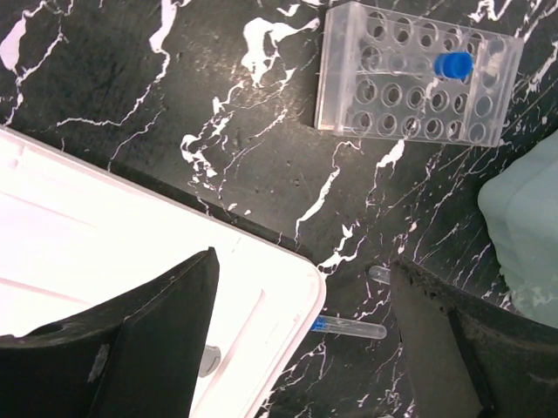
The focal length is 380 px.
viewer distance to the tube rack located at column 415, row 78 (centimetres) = 23.5
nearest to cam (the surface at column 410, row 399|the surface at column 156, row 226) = surface at column 156, row 226
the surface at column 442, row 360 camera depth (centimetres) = 8.8
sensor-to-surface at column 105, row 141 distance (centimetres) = 22.9
